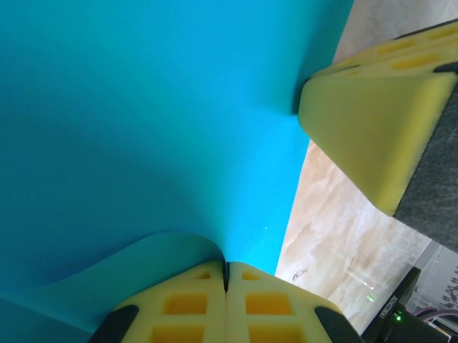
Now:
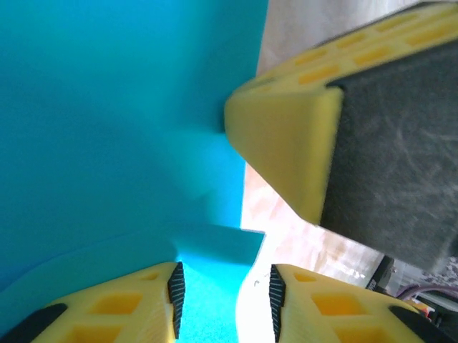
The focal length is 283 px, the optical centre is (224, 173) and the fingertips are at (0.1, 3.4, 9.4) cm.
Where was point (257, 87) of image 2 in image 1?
[340, 72]
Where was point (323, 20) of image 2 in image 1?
[400, 18]
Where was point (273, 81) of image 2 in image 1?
[359, 66]
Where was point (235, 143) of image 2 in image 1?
[307, 126]
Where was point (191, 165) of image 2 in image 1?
[259, 147]
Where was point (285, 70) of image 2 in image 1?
[370, 57]
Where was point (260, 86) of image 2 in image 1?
[344, 71]
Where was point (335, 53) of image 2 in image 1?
[428, 44]
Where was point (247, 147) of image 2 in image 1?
[321, 129]
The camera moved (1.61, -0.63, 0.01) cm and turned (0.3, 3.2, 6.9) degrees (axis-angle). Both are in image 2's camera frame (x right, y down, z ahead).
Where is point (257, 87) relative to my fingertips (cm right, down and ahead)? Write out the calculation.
Match in image 1: (340, 72)
Lens distortion: small
With the camera's turn undone = (340, 72) rotated by (-0.3, -3.2, -6.9) degrees = (309, 64)
Shift in x = 309 - 257 = 52 px
Pixels from centre = 309 - 224 = 85 px
Depth = (focal length · move right - pixels from centre · move ahead) / shift = (283 · 1.61 - 85 · 0.01) / 52 = (455.63 - 0.85) / 52 = 454.78 / 52 = 8.7 cm
Right of the camera = (x - centre x) · depth / focal length = (257 - 224) · 8.7 / 283 = 1.0 cm
Down from the camera = (y - centre y) · depth / focal length = (87 - 173) · 8.7 / 283 = -2.6 cm
Offset = (right, down, depth) - fingertips = (1.0, -2.6, 8.7) - (0.1, 3.4, 9.4) = (0.9, -6.0, -0.7) cm
Between the fingers? no
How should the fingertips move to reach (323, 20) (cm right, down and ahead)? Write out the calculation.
Match in image 1: (400, 18)
Lens distortion: small
With the camera's turn undone = (400, 18) rotated by (-0.3, -3.2, -6.9) degrees = (360, 6)
Shift in x = 360 - 323 = 37 px
Pixels from centre = 360 - 224 = 136 px
Depth = (focal length · move right - pixels from centre · move ahead) / shift = (283 · 1.61 - 136 · 0.01) / 37 = (455.63 - 1.36) / 37 = 454.27 / 37 = 12.3 cm
Right of the camera ≈ 4.4 cm
Down from the camera ≈ -6.8 cm
Offset = (right, down, depth) - fingertips = (4.4, -6.8, 12.3) - (0.1, 3.4, 9.4) = (4.3, -10.2, 2.9) cm
Between the fingers? no
